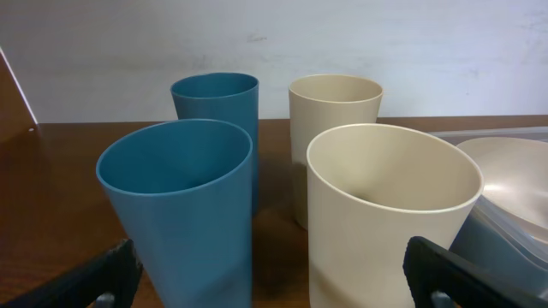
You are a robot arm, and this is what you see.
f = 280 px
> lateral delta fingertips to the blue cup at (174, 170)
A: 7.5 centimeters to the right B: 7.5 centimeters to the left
B
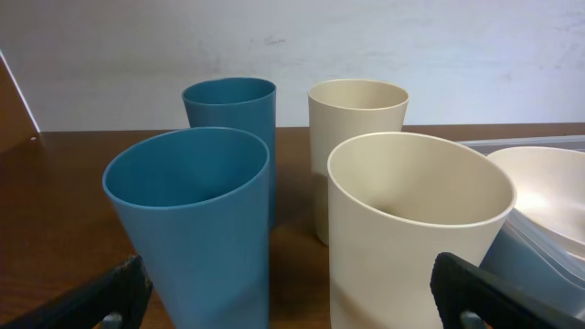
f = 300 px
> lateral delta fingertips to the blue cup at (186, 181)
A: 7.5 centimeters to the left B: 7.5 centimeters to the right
A
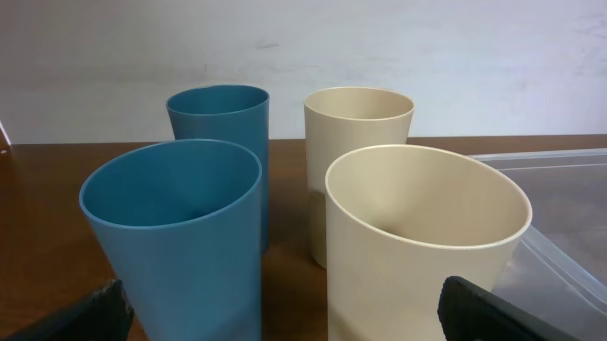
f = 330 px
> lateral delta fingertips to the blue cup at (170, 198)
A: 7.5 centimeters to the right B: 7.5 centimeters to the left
B
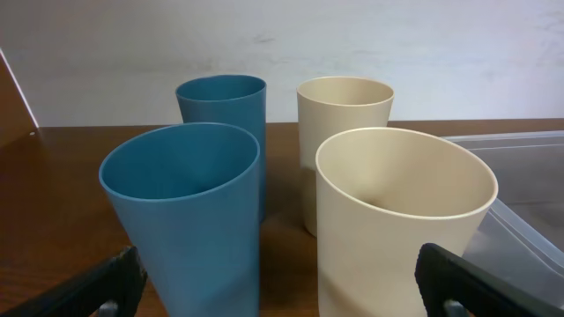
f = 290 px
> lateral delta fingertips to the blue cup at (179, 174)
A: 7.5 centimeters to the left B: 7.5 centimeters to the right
A
